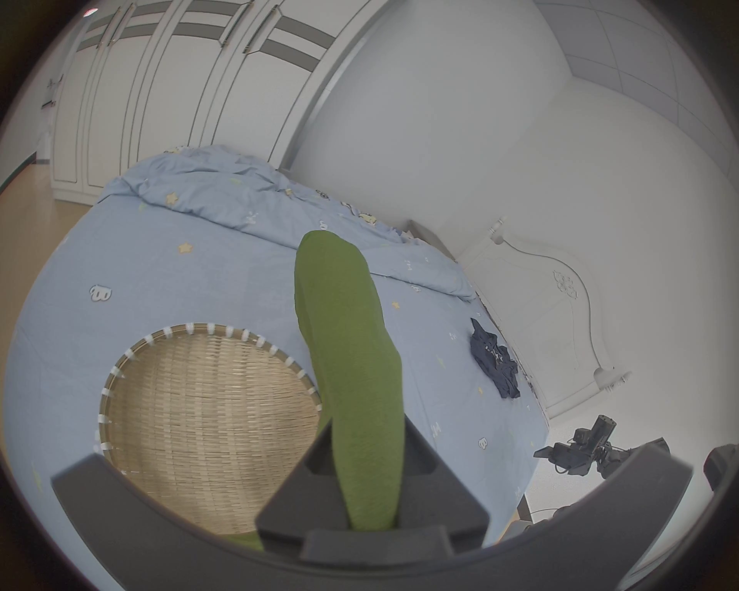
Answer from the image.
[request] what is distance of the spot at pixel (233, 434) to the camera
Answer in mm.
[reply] ~203 millimeters
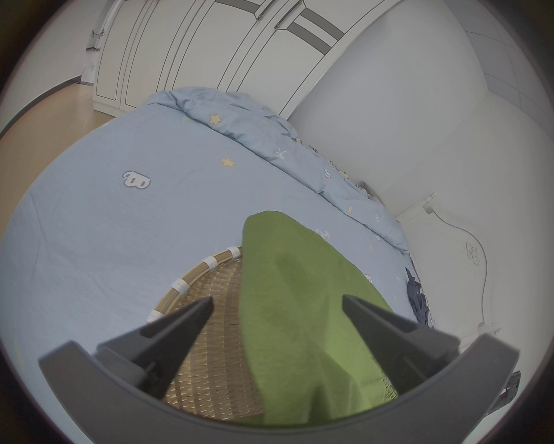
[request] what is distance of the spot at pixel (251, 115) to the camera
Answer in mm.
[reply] ~459 millimeters
